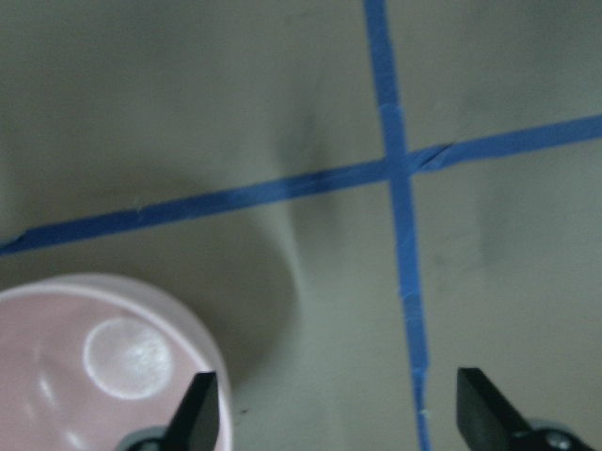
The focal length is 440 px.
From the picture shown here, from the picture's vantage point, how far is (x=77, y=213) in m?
0.203

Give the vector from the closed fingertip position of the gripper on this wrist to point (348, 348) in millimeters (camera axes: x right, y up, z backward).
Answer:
(11, -3, -59)

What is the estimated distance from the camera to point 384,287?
21.1 centimetres

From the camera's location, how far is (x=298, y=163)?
0.197 m

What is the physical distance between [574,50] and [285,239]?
149mm

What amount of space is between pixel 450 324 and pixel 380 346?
3.6 centimetres

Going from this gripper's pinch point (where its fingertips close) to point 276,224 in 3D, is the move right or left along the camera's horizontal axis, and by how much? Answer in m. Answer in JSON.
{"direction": "left", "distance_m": 0.024}

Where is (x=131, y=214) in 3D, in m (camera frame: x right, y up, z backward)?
(-0.079, 0.006, -0.203)

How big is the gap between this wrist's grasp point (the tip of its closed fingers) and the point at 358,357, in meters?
0.062

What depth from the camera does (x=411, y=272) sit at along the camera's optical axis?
209 mm

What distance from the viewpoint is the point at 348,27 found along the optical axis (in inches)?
7.20

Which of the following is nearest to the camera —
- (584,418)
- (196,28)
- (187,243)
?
(196,28)

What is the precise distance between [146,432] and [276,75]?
0.623ft

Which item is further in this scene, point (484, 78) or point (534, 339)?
point (534, 339)

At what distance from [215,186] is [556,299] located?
0.172 metres

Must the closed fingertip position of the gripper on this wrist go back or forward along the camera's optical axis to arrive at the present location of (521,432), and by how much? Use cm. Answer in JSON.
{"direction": "back", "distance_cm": 4.8}

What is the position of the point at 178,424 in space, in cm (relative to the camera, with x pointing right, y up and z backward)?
(-3.3, -5.3, -11.7)

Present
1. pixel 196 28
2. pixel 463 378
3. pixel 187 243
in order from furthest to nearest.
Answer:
pixel 187 243, pixel 196 28, pixel 463 378

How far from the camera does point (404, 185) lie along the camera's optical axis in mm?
199

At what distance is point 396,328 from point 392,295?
18 millimetres

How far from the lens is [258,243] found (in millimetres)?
206

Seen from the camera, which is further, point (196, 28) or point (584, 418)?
point (584, 418)

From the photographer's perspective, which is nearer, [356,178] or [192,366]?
[356,178]

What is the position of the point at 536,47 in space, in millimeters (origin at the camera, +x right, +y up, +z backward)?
(99, 76, -184)

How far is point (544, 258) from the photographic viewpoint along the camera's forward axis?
20.7 centimetres

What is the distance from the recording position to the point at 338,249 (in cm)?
20.6

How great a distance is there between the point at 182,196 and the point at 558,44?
0.176m
